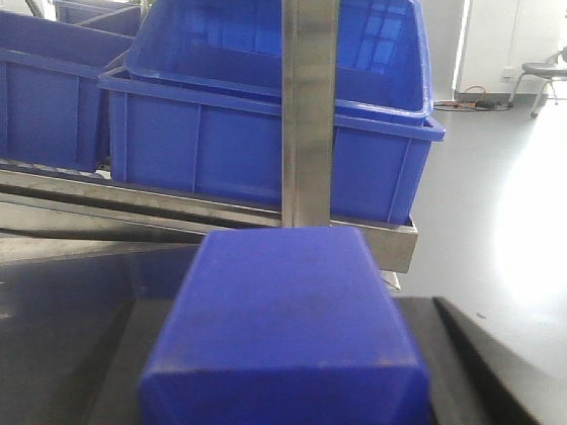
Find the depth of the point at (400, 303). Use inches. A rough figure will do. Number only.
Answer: 4
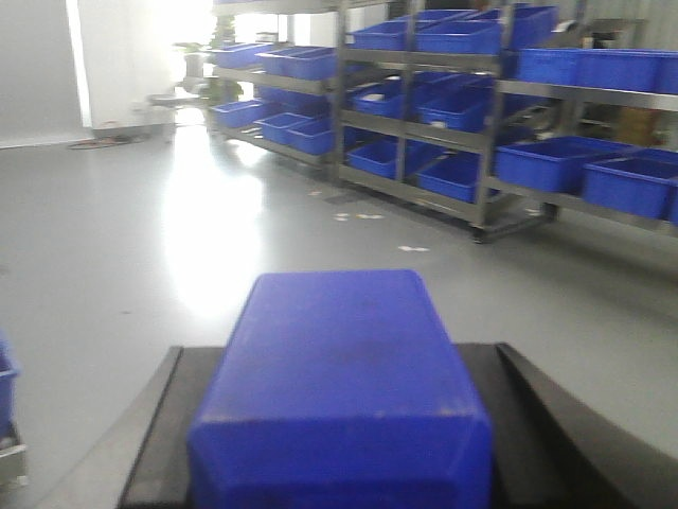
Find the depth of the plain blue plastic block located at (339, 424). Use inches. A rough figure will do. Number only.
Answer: 3
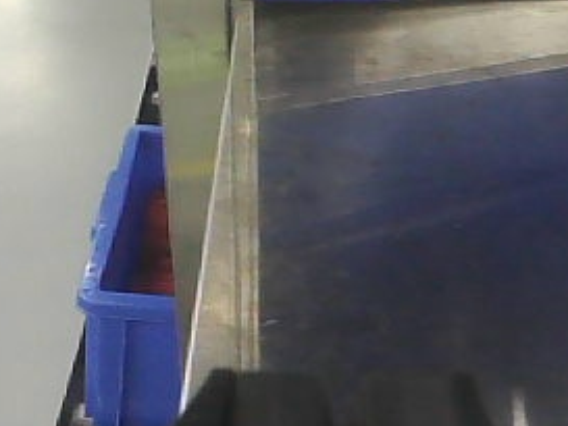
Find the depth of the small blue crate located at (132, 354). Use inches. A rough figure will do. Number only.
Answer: 36
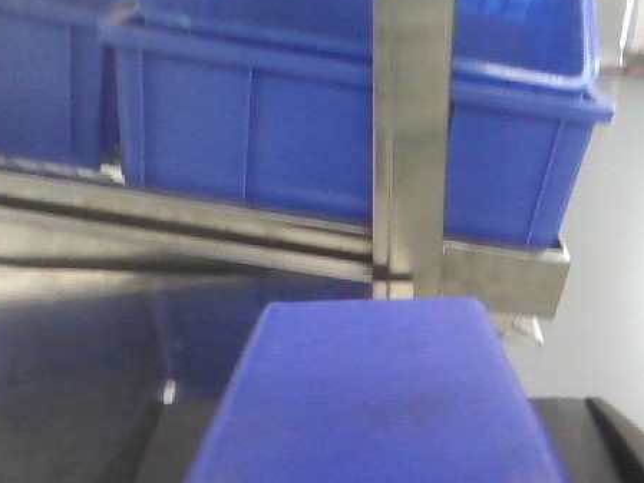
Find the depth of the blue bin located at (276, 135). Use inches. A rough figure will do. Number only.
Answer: 28
